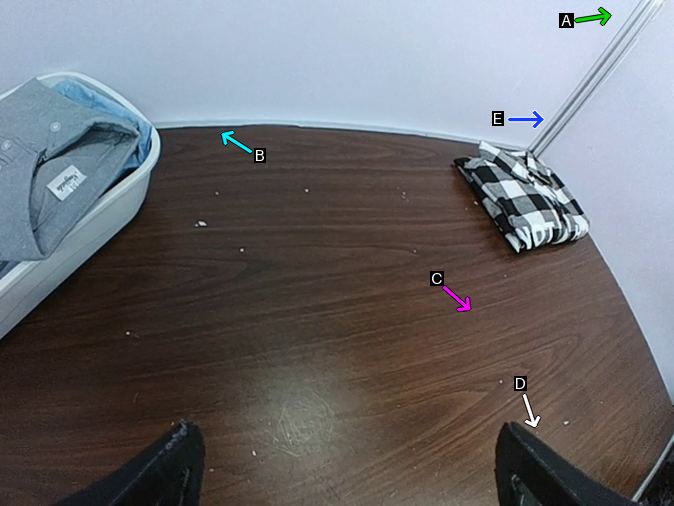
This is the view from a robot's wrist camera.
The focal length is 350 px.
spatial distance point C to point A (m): 0.691
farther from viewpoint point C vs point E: point E
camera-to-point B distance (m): 0.447
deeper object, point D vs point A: point A
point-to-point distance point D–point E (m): 0.697
